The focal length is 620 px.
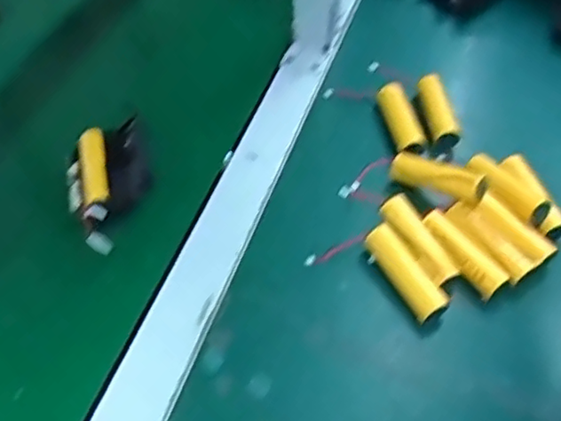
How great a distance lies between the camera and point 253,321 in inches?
16.39

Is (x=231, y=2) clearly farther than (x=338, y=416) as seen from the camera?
Yes

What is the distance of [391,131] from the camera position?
51.7 cm

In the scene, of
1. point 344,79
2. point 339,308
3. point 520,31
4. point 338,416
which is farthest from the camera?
point 520,31

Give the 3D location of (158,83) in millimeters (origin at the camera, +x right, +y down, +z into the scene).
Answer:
(-194, -201, 983)

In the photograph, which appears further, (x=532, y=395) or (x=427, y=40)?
(x=427, y=40)

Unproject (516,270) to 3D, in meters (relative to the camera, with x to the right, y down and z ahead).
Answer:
(0.163, 0.041, 0.427)

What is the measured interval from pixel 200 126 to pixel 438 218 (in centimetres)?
60.5

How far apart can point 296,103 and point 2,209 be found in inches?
10.82

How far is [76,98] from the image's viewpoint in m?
0.996

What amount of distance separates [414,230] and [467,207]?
0.161 feet

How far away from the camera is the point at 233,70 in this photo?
0.928 meters

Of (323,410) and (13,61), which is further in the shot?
(13,61)

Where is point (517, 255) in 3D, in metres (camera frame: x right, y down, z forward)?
(0.166, 0.031, 0.433)

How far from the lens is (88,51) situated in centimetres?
98.8

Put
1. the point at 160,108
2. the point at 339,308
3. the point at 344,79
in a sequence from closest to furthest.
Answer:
the point at 339,308 → the point at 344,79 → the point at 160,108

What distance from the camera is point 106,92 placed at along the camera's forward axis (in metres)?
0.999

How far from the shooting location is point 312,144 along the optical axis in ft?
1.676

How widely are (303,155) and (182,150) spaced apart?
1.762 ft

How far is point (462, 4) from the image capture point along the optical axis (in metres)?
0.653

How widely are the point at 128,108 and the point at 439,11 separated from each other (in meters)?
0.543

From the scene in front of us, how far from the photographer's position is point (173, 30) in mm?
949

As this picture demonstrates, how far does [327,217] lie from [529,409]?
18.4 cm
